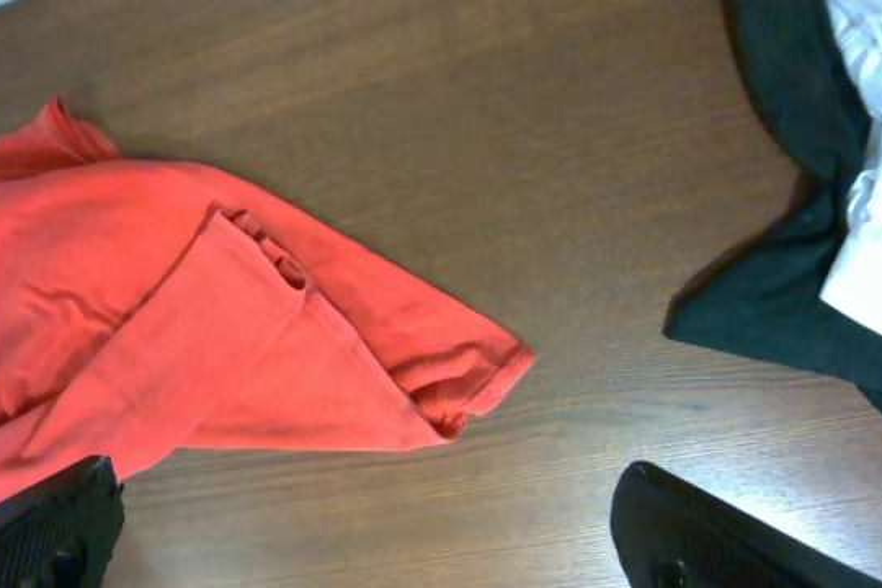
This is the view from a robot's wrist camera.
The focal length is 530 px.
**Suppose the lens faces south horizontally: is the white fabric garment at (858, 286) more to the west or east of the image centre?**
west

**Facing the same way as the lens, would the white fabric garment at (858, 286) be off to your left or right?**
right

